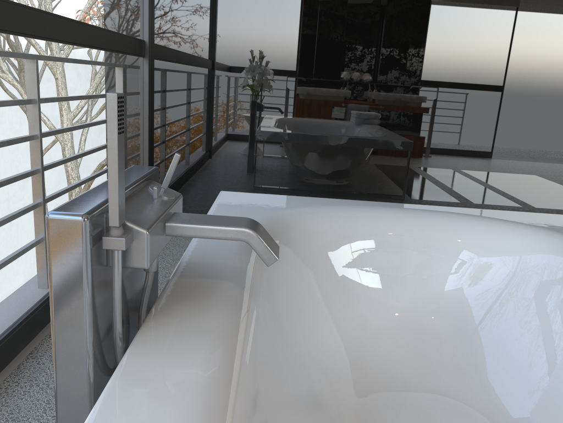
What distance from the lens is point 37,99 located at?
159 inches

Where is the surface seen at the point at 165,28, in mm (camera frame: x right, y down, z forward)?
(-661, -1013, 2786)

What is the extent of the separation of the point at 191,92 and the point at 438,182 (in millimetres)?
1587

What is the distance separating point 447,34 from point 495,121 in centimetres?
59

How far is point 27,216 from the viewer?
2.64 meters

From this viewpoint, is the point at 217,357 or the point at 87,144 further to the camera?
the point at 87,144

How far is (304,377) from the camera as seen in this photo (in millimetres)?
1280

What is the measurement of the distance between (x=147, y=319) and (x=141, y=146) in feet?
16.9

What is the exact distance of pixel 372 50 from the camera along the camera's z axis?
2809 mm

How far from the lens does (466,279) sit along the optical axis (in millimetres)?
1632

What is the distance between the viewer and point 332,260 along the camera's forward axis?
1605 millimetres

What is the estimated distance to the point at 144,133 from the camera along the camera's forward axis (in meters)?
2.87

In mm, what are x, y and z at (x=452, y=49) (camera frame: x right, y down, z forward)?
(985, -903, 2803)

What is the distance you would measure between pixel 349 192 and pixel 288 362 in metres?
1.92

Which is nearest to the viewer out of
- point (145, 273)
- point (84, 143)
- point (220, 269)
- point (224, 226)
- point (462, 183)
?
point (224, 226)

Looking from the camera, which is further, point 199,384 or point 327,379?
point 327,379

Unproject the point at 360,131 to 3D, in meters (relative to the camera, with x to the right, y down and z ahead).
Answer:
(0.47, -0.45, 2.92)

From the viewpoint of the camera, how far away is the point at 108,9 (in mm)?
5243

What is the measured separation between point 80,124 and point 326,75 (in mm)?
2751

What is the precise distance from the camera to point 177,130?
2.93 meters

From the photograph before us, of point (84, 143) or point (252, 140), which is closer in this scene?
point (252, 140)

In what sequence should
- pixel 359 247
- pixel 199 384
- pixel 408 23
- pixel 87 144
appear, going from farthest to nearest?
1. pixel 87 144
2. pixel 408 23
3. pixel 359 247
4. pixel 199 384

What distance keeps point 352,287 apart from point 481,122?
177 cm
